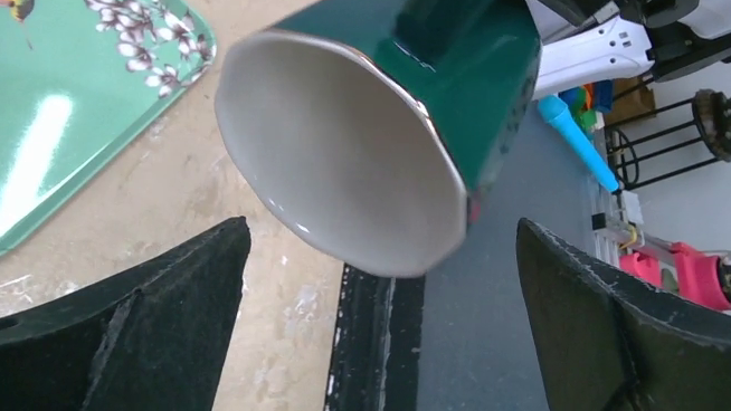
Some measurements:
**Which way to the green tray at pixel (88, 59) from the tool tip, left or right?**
Left

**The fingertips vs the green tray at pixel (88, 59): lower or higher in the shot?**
Lower

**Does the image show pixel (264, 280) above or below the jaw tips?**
Below

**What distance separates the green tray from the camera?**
0.429 m

